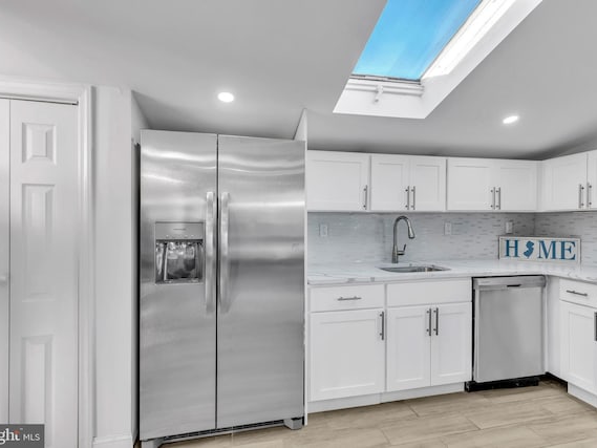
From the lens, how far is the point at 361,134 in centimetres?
253

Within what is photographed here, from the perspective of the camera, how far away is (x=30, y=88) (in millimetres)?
1683

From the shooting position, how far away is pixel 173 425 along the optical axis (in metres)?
1.86

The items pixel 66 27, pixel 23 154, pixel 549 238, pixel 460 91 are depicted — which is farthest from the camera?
pixel 549 238

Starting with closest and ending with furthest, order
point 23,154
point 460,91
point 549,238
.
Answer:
point 23,154 → point 460,91 → point 549,238

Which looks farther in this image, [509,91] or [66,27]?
[509,91]

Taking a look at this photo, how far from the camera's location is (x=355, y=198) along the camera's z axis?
102 inches

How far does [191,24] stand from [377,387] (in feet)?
8.06

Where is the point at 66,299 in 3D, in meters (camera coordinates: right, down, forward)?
(-1.26, 0.41, 1.75)

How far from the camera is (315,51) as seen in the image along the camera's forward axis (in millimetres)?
1616

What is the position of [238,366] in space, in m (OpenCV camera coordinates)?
(-0.37, 0.88, 1.94)

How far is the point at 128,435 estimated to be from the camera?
1.78 meters

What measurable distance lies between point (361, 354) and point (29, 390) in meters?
1.94

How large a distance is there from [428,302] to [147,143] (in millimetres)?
2183

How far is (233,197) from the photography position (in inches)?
76.0

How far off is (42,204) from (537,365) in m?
3.59

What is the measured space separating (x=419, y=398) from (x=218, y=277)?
1.80 metres

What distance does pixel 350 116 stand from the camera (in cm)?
226

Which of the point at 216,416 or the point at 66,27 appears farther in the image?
the point at 216,416

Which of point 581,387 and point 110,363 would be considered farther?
point 581,387

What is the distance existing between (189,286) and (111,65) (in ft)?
4.12

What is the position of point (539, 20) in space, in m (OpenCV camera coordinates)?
(1.24, -1.04, 1.56)

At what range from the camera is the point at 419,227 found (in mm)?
3042
